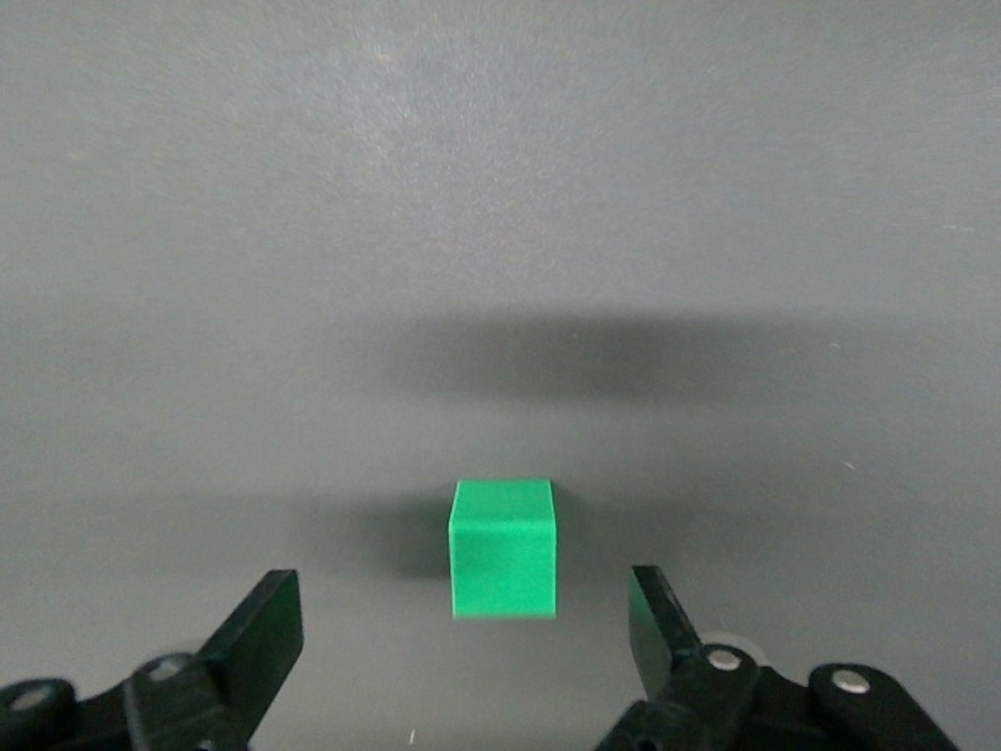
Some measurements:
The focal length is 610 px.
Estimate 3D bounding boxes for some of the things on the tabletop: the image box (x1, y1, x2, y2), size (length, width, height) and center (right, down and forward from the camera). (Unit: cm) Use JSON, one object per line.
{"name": "green cube", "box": [449, 479, 557, 618], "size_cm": [3.5, 3.3, 3.5], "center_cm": [0.1, 5.7, 21.0]}

